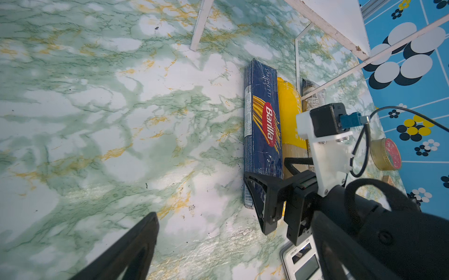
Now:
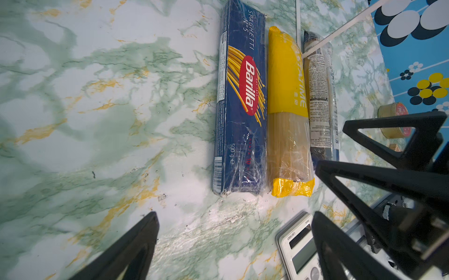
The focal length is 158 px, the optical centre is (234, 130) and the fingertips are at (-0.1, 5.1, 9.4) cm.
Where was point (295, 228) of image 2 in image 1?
[297, 245]
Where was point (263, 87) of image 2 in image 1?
[278, 124]
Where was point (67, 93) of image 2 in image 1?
[134, 125]
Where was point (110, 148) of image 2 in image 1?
[158, 166]
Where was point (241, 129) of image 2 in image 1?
[265, 157]
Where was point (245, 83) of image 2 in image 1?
[266, 122]
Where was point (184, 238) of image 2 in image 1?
[206, 244]
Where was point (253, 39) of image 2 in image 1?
[270, 89]
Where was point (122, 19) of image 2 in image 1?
[172, 74]
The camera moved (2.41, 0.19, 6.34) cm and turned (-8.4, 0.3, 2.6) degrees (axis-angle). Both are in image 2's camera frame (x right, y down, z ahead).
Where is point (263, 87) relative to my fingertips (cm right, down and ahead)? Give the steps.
Same point in image 1: (278, 124)
Lens distortion: small, but non-square pixels can throw off triangulation
Depth by eye ≈ 23.0 cm
Right of the camera ≈ 4.2 cm
Down from the camera ≈ -5.8 cm
Offset = (right, down, depth) - fingertips = (4.2, -5.8, 23.0) - (-0.1, 5.1, 9.4) = (4.3, -10.9, 13.6) cm
Would closing now pinch that exact spot? no
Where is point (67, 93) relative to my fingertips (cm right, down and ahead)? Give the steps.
Same point in image 1: (134, 125)
Lens distortion: small
With the camera's turn undone = (134, 125) rotated by (8.4, -0.3, -2.6) degrees = (131, 106)
Shift in x = 131 - 67 = 64 px
Pixels from centre = 131 - 234 = -103 px
Depth = (focal length * move right - pixels from centre * move ahead) / shift = (158 * 2.41 - (-103) * 6.34) / 64 = (380.78 - (-653.02)) / 64 = 1033.8 / 64 = 16.2 cm
Right of the camera ≈ -17.3 cm
Down from the camera ≈ -3.5 cm
Offset = (right, down, depth) - fingertips = (-17.3, -3.5, 16.2) - (-0.1, 5.1, 9.4) = (-17.2, -8.6, 6.8) cm
Would closing now pinch that exact spot? no
